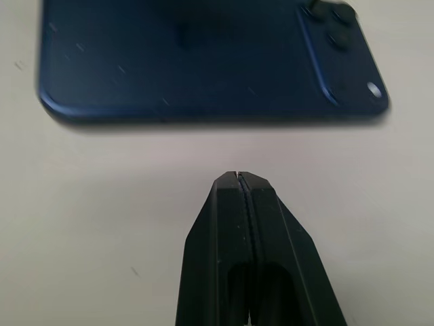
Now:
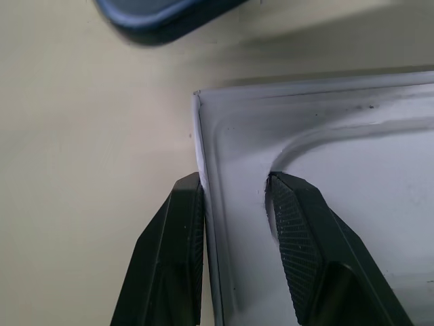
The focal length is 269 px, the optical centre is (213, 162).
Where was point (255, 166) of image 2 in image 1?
out of view
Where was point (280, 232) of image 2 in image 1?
on the gripper
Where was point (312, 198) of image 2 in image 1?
on the gripper
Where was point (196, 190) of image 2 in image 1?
on the gripper
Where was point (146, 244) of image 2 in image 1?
on the gripper
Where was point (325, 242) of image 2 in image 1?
on the gripper
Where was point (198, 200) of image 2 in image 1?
on the gripper
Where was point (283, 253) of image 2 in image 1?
on the gripper
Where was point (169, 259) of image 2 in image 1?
on the gripper
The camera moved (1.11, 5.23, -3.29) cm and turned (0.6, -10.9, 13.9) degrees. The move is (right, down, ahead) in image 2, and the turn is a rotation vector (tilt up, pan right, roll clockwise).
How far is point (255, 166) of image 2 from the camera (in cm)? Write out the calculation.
Match in image 1: out of view, so can't triangulate
Depth ~ 10.0 cm
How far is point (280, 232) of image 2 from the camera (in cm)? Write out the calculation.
Match in image 1: it moves with the camera, so can't triangulate
Depth ~ 8.6 cm
